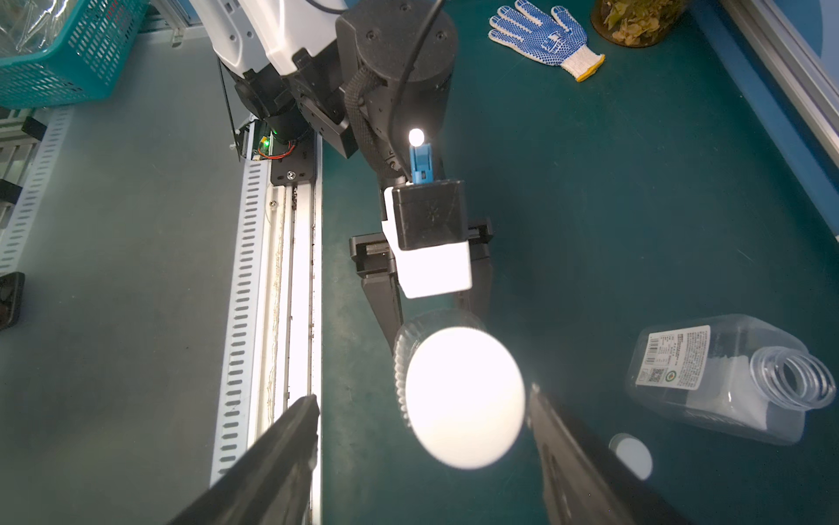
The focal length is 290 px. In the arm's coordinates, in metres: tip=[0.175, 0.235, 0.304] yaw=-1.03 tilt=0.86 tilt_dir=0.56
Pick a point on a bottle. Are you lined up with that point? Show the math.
Bottle: at (723, 372)
Going straight down, the gripper lands at: (430, 388)
Gap right in the image ≈ 0.240 m
Gap up in the image ≈ 0.016 m
Image right, in the arm's axes = (cos(yaw), sin(yaw)) = (cos(-1.03), sin(-1.03)) = (0.515, -0.857)
Image up, in the arm's axes = (-sin(yaw), cos(yaw)) = (0.857, 0.515)
Move = gap right · image right + gap up · image up = 0.240 · (0.515, -0.857) + 0.016 · (0.857, 0.515) = (0.137, -0.197) m
Goal = tip + move = (0.175, 0.235) + (0.137, -0.197) = (0.312, 0.038) m
Length of the move = √(0.137² + (-0.197)²) = 0.240 m
Lined up (within 0.02 m)? 0.240 ≥ 0.02, so no
